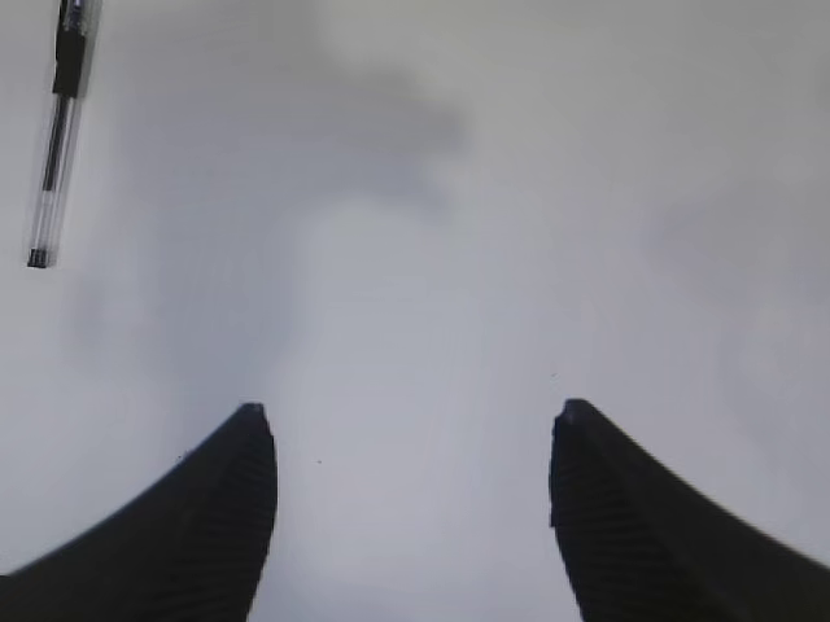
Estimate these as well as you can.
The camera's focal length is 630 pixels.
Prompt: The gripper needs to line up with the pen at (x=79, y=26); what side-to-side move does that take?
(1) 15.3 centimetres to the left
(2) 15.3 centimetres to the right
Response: 1

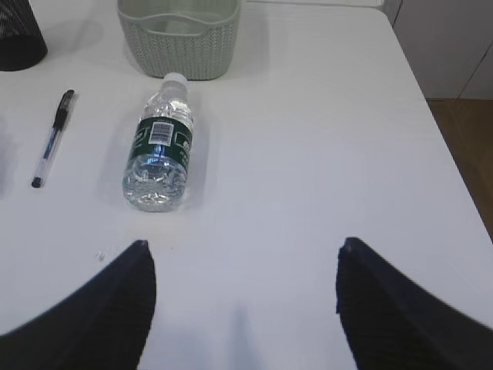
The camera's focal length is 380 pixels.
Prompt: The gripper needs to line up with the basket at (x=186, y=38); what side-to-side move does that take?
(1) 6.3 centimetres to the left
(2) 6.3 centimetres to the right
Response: 1

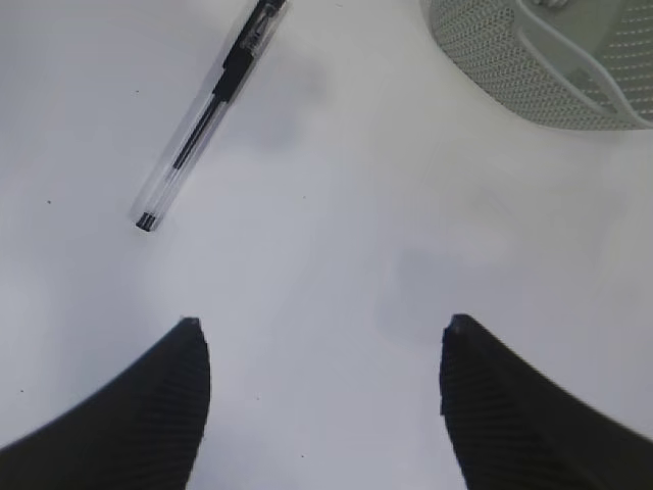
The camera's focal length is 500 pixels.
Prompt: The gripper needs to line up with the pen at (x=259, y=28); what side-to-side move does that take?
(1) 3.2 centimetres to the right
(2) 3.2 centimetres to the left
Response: 2

